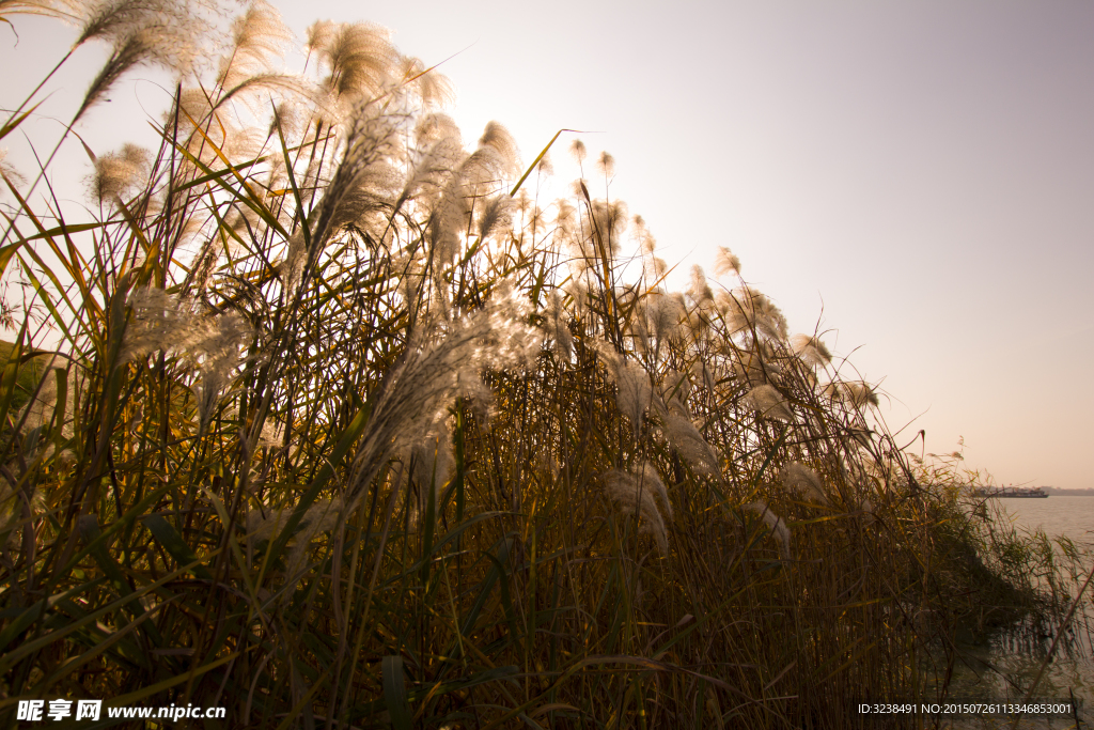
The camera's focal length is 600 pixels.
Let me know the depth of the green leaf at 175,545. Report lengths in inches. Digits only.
47.7
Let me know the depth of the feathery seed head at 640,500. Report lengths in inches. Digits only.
67.2
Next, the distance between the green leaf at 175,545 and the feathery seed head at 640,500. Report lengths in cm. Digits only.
112.3
